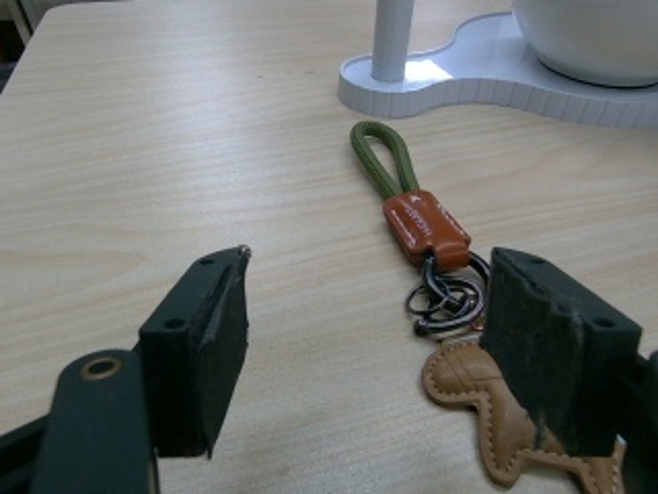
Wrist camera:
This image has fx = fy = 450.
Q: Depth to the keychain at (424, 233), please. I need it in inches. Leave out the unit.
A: 6.5
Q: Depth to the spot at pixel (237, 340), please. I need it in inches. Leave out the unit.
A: 3.6
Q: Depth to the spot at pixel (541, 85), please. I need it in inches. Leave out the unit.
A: 10.2
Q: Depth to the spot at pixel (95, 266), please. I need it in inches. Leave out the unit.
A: 6.5
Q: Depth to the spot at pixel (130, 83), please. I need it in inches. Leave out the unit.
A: 11.1
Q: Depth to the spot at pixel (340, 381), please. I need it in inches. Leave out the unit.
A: 5.2
